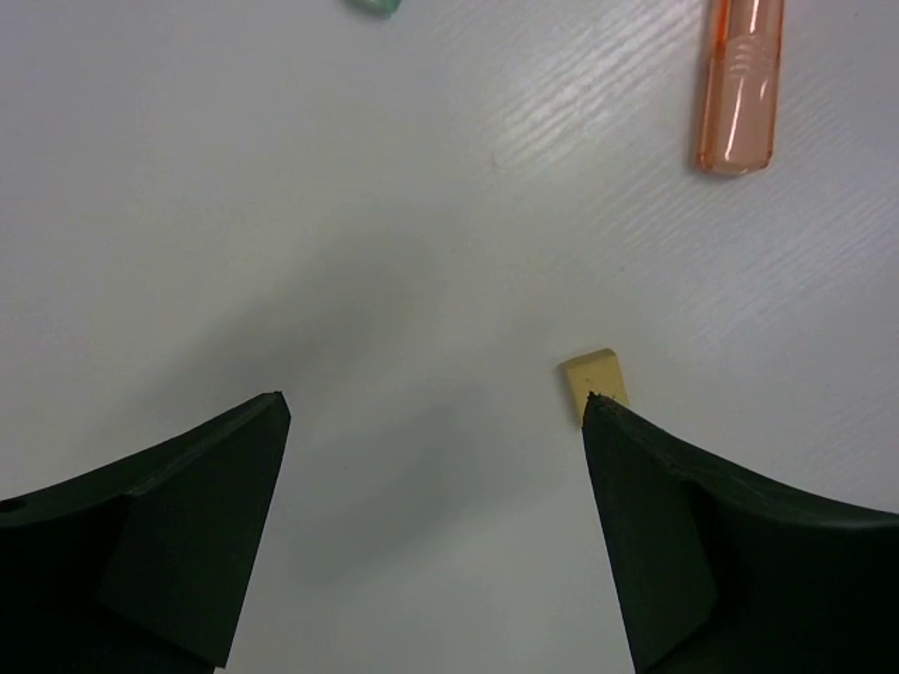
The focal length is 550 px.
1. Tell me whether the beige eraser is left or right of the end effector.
right
